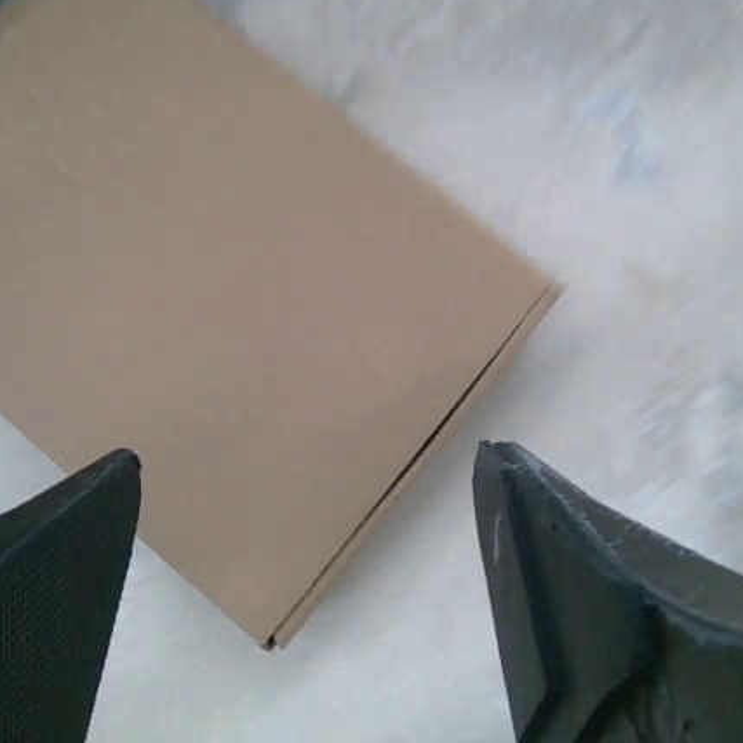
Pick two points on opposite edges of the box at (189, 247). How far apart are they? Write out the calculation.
True size ≈ 17.9 cm
Edges: (27, 436), (318, 100)
Apparent size = √((318 - 27)² + (436 - 100)²) = 444 px
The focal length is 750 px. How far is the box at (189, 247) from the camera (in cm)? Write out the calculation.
Depth = focal length × true size / apparent size = 750 × 17.9 / 444 = 30.2 cm
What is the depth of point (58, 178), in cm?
30.5
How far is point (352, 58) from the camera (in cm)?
39.3
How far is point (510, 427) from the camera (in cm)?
35.4
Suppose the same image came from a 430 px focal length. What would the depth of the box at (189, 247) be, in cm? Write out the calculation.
Depth = focal length × true size / apparent size = 430 × 17.9 / 444 = 17.3 cm
